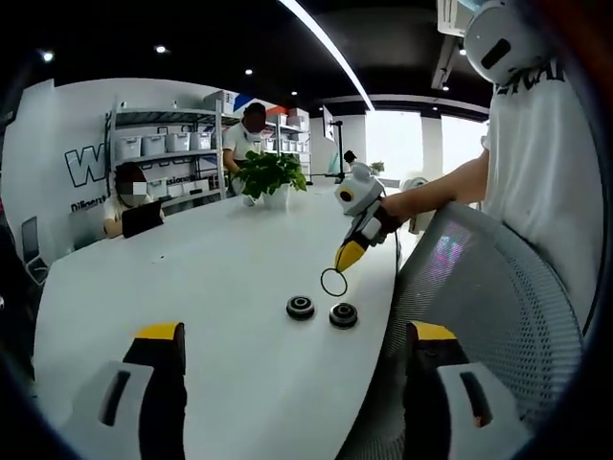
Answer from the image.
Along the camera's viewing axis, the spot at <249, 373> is 19.5 centimetres out.
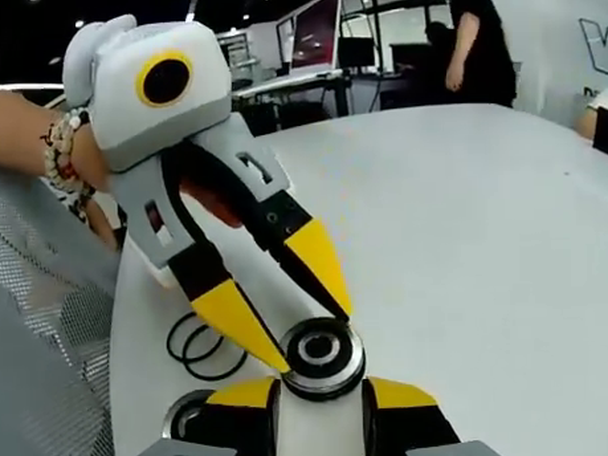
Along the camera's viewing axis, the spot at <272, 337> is 11.7 centimetres out.
